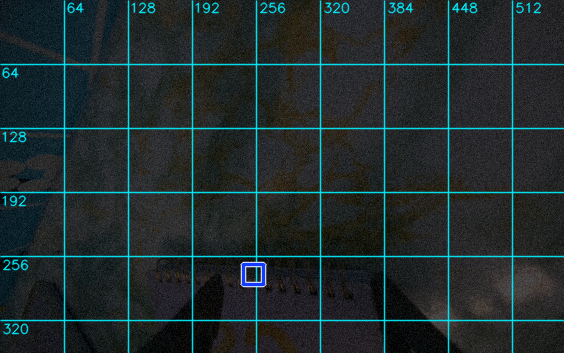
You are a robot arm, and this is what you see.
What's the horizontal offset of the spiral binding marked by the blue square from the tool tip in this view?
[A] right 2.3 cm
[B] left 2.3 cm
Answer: B
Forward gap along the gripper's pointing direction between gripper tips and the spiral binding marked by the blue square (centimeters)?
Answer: 1.1 cm
